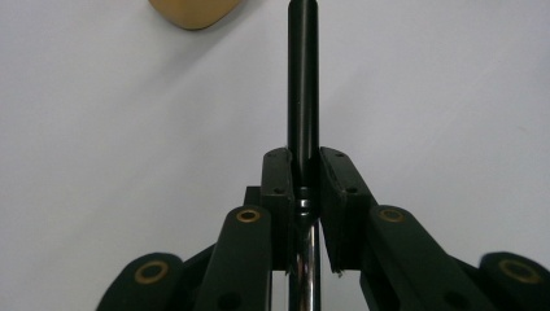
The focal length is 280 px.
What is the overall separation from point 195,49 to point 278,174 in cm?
16.4

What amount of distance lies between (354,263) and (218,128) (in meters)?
0.137

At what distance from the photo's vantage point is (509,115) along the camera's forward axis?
189mm

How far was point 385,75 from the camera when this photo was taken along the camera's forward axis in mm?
200

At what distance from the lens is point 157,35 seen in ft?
0.699

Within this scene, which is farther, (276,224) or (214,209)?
(214,209)

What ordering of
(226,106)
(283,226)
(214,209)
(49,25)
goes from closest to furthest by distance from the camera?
(283,226)
(214,209)
(226,106)
(49,25)

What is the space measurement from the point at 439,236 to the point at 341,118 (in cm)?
9.4

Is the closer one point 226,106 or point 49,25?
point 226,106

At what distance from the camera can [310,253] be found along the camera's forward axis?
88 mm

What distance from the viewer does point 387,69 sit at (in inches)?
7.92

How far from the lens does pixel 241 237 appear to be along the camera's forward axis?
62mm

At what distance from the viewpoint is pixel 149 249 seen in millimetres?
167

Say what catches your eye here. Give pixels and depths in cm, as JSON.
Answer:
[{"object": "pen", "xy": [302, 83], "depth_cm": 8.8}]

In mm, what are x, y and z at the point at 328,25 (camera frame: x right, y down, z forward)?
(40, -99, 213)

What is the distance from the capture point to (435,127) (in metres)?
0.188

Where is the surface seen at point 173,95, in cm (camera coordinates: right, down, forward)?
(-7.2, -4.3, 19.8)

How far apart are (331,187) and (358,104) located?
12.9 centimetres
